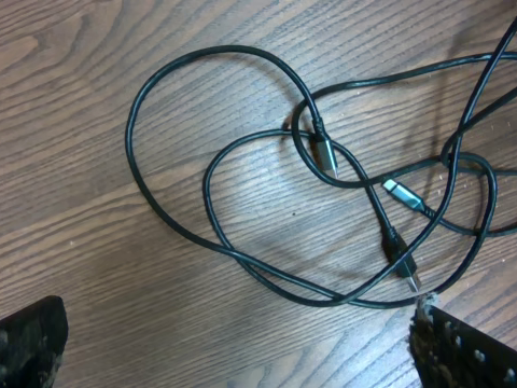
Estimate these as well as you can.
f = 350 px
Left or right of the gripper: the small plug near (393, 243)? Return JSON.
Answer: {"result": "right"}
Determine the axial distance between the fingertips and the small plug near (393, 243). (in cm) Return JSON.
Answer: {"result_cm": 14}
